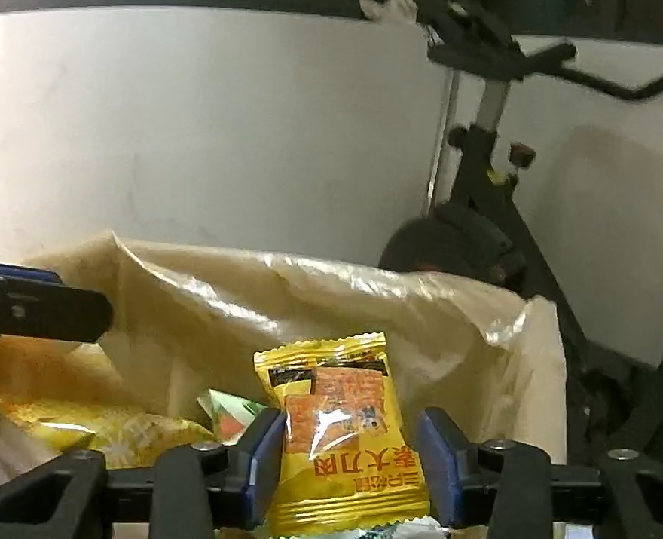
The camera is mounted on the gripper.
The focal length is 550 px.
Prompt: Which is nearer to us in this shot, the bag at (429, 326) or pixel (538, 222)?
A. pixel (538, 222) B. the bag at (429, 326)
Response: B

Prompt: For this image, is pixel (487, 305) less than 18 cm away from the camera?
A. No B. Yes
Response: A

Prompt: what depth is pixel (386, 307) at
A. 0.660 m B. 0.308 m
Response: B

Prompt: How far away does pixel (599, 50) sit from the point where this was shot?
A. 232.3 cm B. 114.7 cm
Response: B

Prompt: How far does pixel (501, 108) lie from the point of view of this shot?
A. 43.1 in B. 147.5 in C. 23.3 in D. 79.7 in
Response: A

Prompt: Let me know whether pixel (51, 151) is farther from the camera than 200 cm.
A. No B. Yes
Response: A

